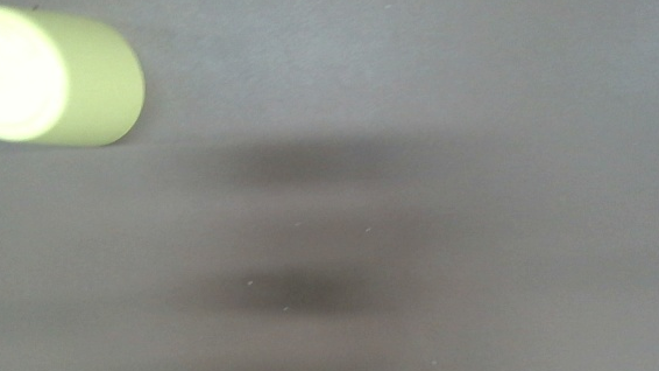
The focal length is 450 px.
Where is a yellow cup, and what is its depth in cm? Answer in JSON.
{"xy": [41, 75], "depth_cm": 19.8}
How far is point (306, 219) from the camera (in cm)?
30.9
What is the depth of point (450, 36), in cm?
27.6
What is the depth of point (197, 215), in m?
0.305
